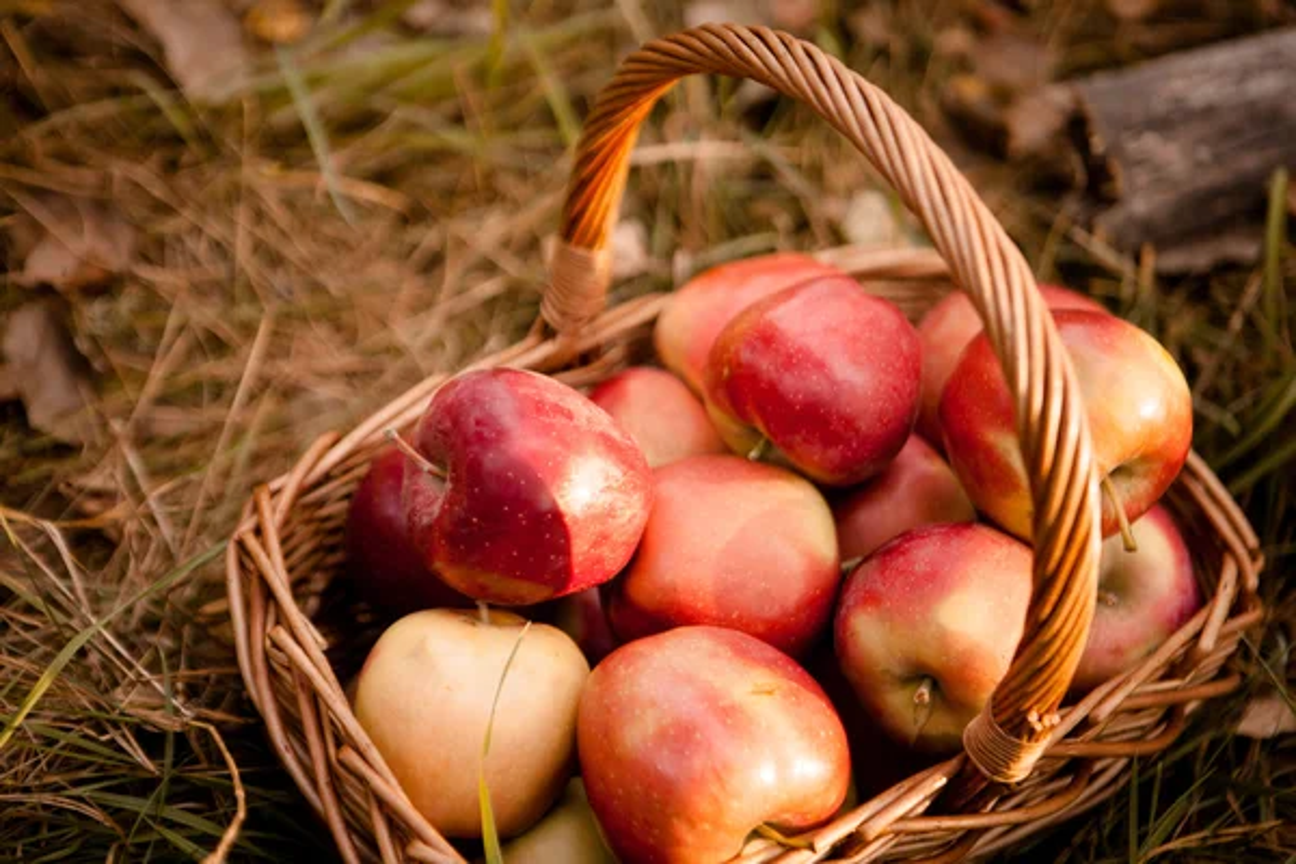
<question>Would the yellow-green apple seen at (1111, 409) make it through a 3cm-wide passage? (Y/N)</question>
<answer>N</answer>
<question>Would the fallen leaf seen at (76, 243) make it through a 7.8cm-wide passage? (Y/N)</question>
<answer>Y</answer>
<question>What's the distance to the apple stem seen at (1119, 515) from the camera position?</question>
<answer>~45.9cm</answer>
<question>Measure the width of the green grass blade seen at (1275, 255) from the image.</question>
<answer>~0.7cm</answer>
